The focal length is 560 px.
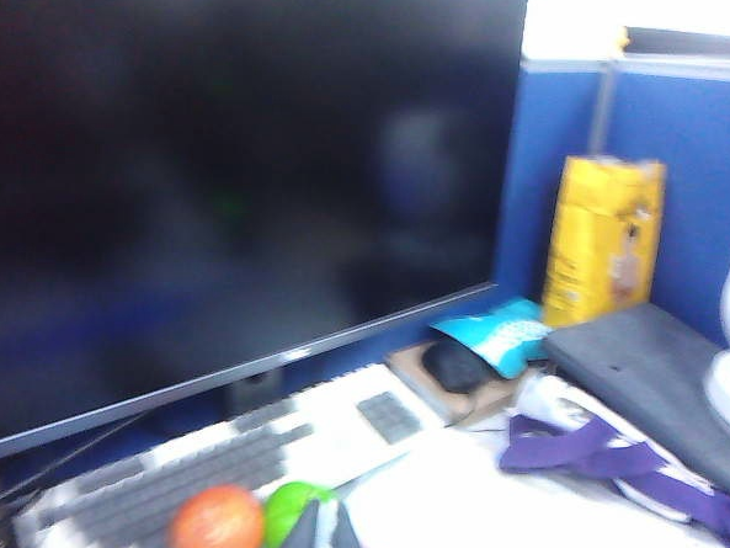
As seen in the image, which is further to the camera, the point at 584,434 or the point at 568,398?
the point at 568,398

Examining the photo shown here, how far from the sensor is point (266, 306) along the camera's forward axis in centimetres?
52.9

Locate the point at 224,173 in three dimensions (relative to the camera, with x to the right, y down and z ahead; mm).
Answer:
(-113, -81, 456)

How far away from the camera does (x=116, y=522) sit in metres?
0.53

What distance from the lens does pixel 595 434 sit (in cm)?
61.1

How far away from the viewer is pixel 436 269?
65.2 centimetres

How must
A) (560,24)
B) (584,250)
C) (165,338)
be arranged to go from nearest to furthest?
(165,338), (584,250), (560,24)

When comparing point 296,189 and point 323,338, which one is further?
point 323,338

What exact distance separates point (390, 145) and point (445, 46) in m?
0.11

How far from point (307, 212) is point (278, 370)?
0.859 ft

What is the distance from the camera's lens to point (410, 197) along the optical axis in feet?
1.93

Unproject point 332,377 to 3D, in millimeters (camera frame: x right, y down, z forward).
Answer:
(-46, 148, 794)

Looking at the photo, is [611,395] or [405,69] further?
[611,395]

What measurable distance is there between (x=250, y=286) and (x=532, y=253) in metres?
0.59

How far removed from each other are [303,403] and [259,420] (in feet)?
0.19

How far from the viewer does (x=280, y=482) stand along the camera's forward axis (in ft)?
1.94

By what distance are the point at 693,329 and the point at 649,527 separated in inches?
15.28

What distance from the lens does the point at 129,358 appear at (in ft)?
1.53

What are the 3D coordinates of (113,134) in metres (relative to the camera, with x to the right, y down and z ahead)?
(-0.175, -0.097, 0.399)

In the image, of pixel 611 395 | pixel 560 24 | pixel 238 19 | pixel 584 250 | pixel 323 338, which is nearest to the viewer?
pixel 238 19

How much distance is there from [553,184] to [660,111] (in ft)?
0.61

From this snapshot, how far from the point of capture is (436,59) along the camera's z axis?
0.54 meters

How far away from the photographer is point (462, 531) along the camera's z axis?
1.882 feet
